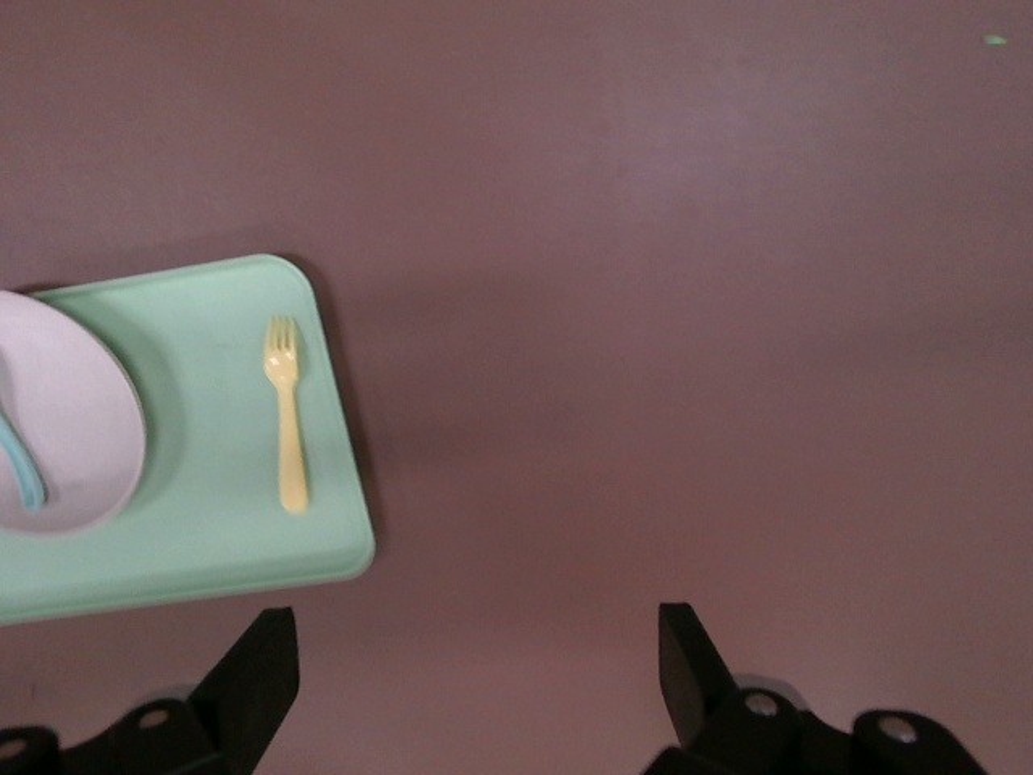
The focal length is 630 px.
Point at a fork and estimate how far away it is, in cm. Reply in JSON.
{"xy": [288, 433], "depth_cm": 48.5}
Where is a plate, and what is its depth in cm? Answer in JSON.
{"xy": [73, 438], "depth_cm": 48.7}
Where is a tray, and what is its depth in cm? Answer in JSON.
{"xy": [244, 557], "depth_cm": 52.2}
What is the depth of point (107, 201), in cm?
44.5
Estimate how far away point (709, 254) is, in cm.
43.9
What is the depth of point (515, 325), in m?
0.459
